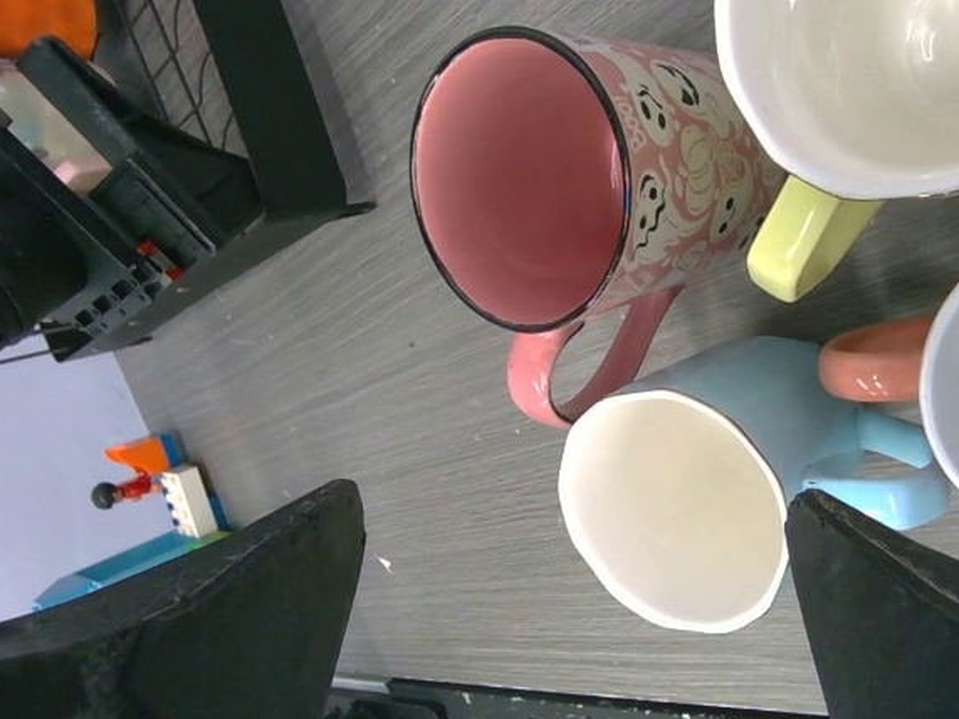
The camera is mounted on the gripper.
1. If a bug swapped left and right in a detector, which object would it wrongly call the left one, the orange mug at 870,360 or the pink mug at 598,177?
the orange mug
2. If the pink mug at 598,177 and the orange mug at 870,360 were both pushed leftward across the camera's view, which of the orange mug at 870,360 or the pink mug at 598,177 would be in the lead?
the pink mug
